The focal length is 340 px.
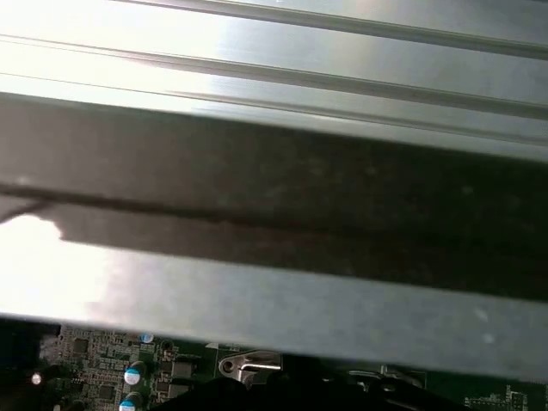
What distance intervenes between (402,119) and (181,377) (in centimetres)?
18.9

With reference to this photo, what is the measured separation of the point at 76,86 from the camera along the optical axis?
0.202 m

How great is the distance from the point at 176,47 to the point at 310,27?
0.082 metres

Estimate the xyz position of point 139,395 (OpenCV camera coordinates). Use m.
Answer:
(-0.067, 0.095, 0.166)

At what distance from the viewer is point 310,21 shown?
20.7 cm

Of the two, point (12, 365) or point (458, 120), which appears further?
point (458, 120)

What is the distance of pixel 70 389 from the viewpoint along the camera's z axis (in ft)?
0.544

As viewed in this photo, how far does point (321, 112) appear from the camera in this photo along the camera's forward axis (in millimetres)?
205

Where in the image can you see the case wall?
(274, 197)

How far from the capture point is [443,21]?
0.682 feet

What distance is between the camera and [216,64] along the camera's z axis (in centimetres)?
20.4

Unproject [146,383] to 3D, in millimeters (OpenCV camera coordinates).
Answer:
(-64, 89, 167)

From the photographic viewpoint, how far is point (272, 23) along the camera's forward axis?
206 mm

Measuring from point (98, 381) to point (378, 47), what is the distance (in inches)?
9.52

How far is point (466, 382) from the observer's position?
171mm

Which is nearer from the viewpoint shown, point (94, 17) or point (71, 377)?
point (71, 377)
